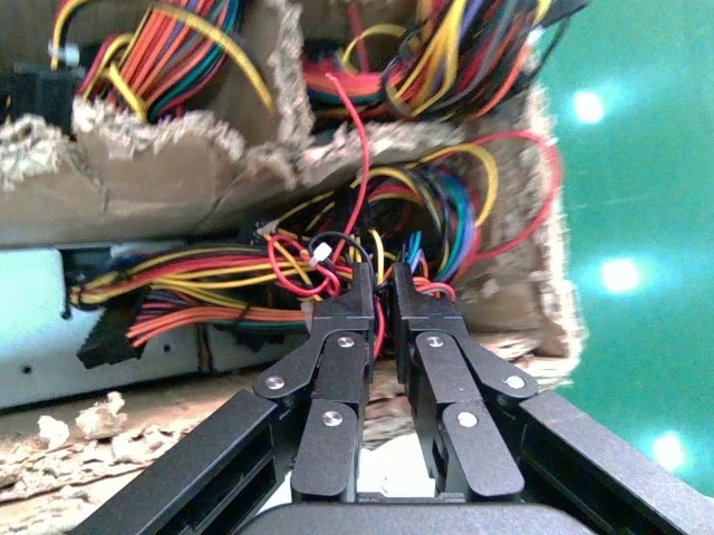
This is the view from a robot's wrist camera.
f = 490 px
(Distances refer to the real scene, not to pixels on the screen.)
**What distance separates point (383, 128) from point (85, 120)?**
9.4 cm.

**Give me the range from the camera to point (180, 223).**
21.5 cm.

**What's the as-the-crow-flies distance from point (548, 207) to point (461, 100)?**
5.1 cm.

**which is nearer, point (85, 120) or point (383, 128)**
Point (85, 120).

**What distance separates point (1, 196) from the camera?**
13.3 cm.

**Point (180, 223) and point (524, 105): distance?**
15.0 cm.

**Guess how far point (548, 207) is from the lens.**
17.9 cm.

